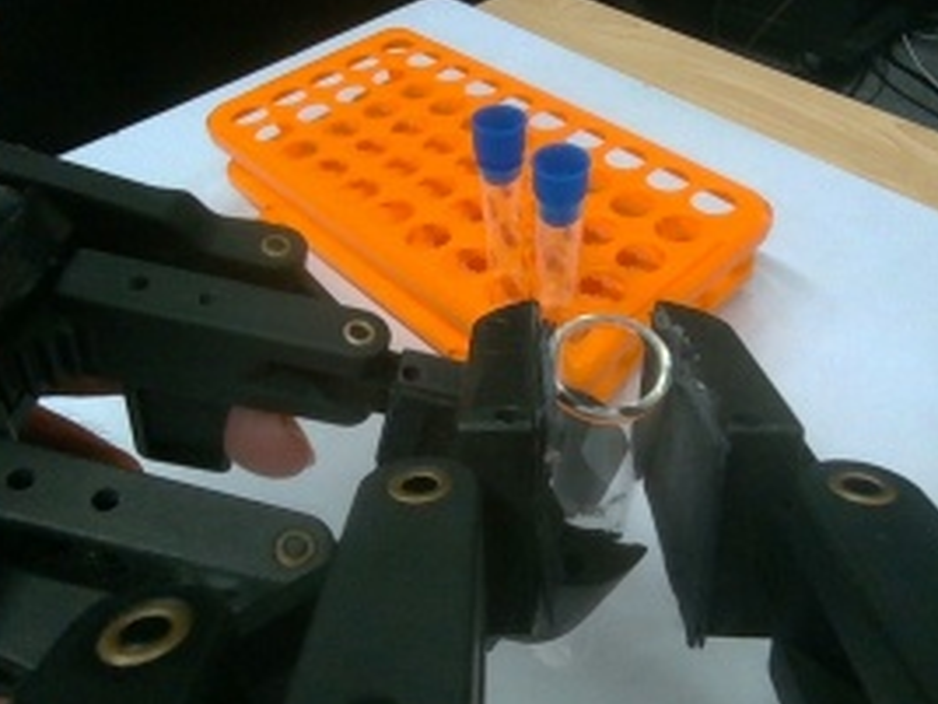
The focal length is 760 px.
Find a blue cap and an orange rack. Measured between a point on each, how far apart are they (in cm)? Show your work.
Blue cap: at (561, 162), depth: about 20.7 cm
Orange rack: at (344, 138), depth: about 34.4 cm
Offset across the image: about 9.9 cm
Depth offset = 34.4 - 20.7 = 13.7 cm
Straight-line distance = sqrt(offset across the image^2 + depth offset^2) = sqrt(9.9^2 + 13.7^2) = 16.9 cm
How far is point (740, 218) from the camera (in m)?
0.288
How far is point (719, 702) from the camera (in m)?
0.216
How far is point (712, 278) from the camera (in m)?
0.281
